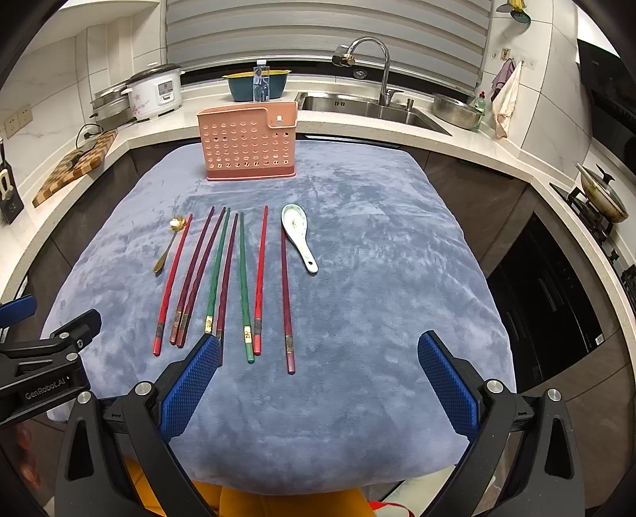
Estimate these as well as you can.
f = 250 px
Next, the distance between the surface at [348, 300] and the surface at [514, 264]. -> 100.1 cm
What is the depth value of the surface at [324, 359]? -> 23.4 cm
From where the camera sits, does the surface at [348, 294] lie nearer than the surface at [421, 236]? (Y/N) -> Y
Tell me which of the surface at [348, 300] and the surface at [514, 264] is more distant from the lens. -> the surface at [514, 264]
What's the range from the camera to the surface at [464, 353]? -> 23.6 cm
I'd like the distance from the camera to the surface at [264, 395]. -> 20.6 cm
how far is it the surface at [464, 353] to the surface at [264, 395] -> 22.0 cm
